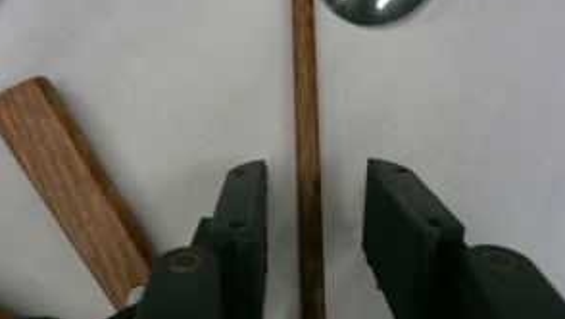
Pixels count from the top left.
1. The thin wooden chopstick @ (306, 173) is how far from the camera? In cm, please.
I'd say 11.1 cm.
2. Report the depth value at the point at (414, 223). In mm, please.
I'd estimate 73 mm.
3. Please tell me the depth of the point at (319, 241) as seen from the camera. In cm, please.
I'd say 11.1 cm.
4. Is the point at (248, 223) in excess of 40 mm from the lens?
Yes.
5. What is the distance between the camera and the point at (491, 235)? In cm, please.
Its depth is about 11.8 cm.
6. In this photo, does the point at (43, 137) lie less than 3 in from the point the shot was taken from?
No.
